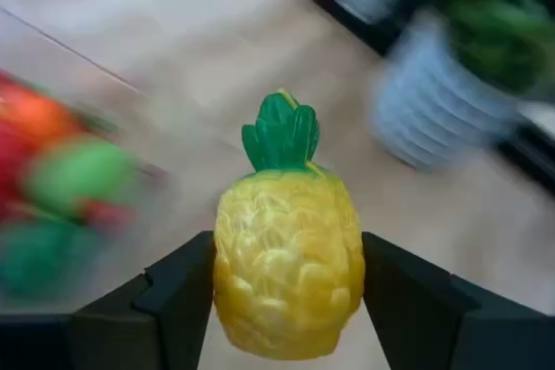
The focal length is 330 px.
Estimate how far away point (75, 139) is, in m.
0.262
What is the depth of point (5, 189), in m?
0.236
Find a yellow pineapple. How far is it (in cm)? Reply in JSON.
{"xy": [289, 260], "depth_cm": 8.6}
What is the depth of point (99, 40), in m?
0.354
